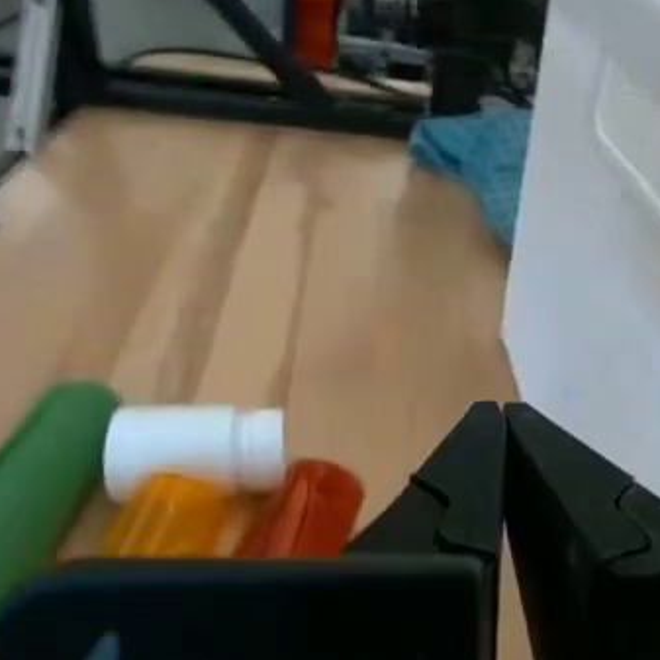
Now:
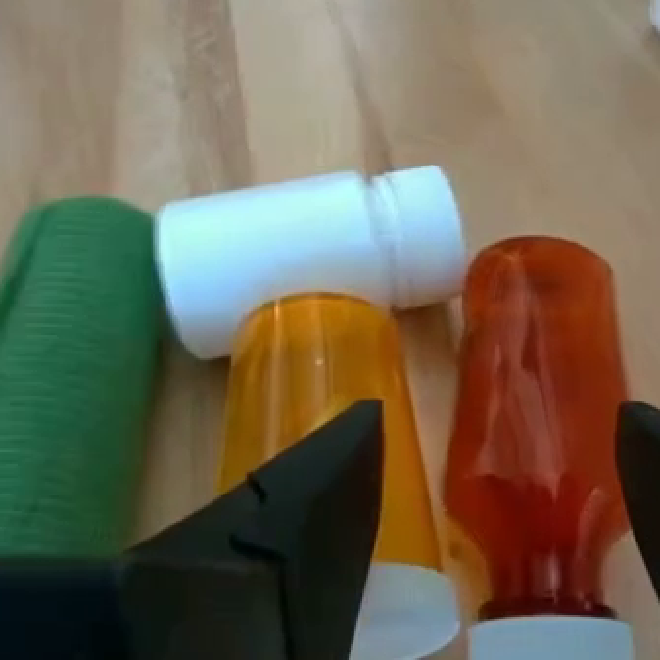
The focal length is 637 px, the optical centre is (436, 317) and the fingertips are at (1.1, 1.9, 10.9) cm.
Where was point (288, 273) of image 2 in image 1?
[176, 461]
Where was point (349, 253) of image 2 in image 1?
[214, 456]
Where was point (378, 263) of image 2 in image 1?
[231, 464]
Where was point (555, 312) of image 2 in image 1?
[323, 505]
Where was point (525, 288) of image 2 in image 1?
[308, 491]
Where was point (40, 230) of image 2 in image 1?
[50, 402]
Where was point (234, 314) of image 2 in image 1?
[138, 478]
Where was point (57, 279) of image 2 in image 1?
[48, 434]
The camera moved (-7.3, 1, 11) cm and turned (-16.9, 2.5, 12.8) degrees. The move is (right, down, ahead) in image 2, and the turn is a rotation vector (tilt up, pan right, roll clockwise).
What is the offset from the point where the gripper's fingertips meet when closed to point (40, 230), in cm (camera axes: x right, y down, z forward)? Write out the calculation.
In image 1: (50, 402)
Lens distortion: too large to triangulate
Depth ~ 13.5 cm
Right of the camera = (x - centre x) * depth / focal length = (40 - 436) * 13.5 / 637 = -8.4 cm
Down from the camera = (y - centre y) * depth / focal length = (230 - 317) * 13.5 / 637 = -1.8 cm
From the fingertips = (right, down, depth) - fingertips = (-8.4, -1.8, 13.5) - (1.1, 1.9, 10.9) = (-9.5, -3.7, 2.6) cm
If I closed now, would that point be between the fingertips? no
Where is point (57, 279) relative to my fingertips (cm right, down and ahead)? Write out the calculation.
In image 1: (48, 434)
Lens distortion: too large to triangulate
Depth ~ 12.9 cm
Right of the camera = (x - centre x) * depth / focal length = (57 - 436) * 12.9 / 637 = -7.7 cm
Down from the camera = (y - centre y) * depth / focal length = (279 - 317) * 12.9 / 637 = -0.8 cm
From the fingertips = (right, down, depth) - fingertips = (-7.7, -0.8, 12.9) - (1.1, 1.9, 10.9) = (-8.8, -2.7, 2.0) cm
If I closed now, would that point be between the fingertips? no
